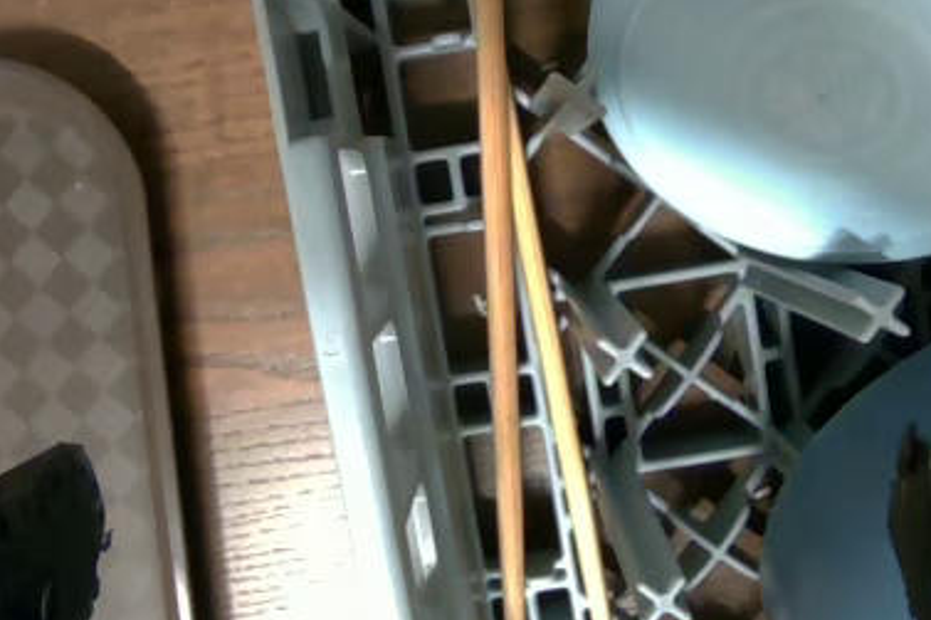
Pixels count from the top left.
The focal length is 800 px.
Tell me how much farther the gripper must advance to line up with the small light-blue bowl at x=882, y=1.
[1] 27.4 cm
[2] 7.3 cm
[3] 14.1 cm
[2] 7.3 cm
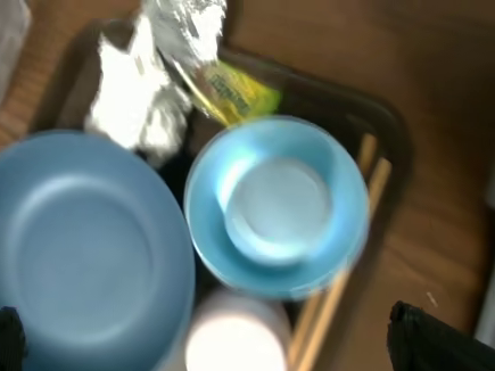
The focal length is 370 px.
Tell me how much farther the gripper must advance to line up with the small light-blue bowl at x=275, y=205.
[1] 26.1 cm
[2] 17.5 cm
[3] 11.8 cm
[3] 11.8 cm
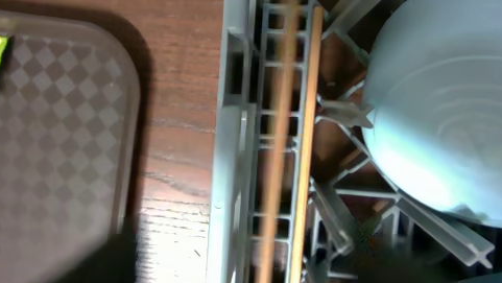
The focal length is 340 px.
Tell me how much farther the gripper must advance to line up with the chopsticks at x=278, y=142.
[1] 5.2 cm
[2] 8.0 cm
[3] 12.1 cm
[3] 12.1 cm
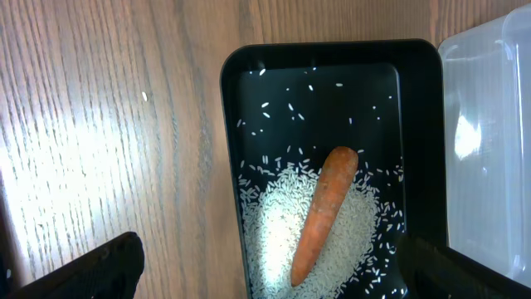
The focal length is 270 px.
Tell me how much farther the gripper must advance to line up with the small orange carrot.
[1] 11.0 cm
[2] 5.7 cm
[1] 11.0 cm
